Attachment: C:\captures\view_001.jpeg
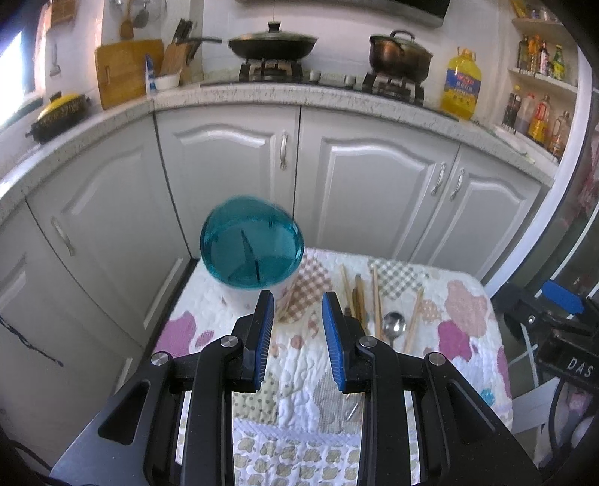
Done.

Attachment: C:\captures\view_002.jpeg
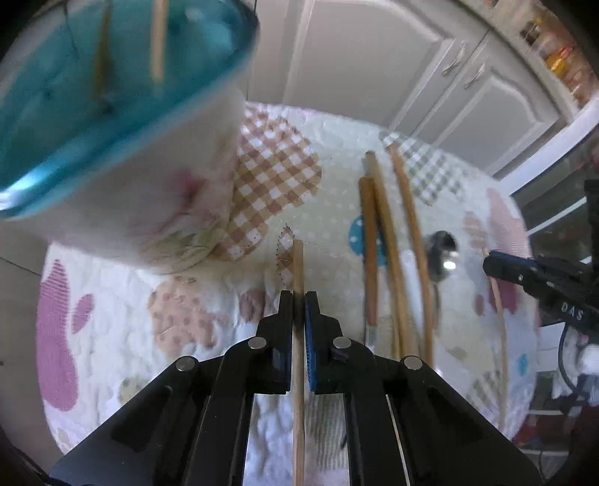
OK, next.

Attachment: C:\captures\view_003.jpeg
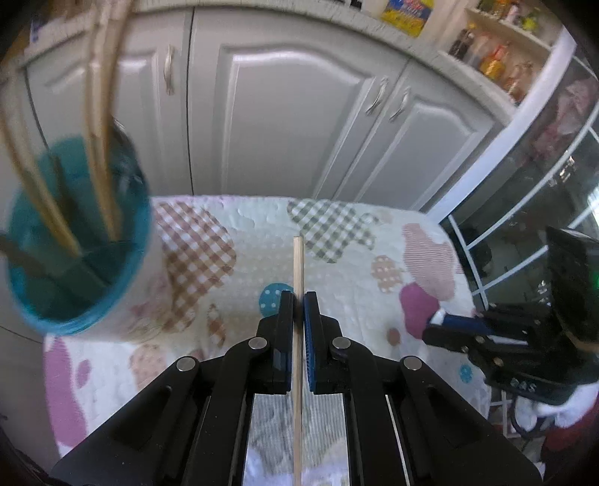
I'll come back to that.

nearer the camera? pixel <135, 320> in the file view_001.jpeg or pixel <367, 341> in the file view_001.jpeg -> Pixel <367, 341> in the file view_001.jpeg.
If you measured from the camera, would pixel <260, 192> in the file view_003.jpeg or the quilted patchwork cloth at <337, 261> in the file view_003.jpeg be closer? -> Should be the quilted patchwork cloth at <337, 261> in the file view_003.jpeg.
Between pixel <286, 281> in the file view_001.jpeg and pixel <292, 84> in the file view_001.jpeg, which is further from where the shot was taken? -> Probably pixel <292, 84> in the file view_001.jpeg.
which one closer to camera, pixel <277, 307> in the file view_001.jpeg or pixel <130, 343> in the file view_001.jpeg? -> The closer one is pixel <277, 307> in the file view_001.jpeg.
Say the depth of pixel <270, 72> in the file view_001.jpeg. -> Maybe 25.2 inches.
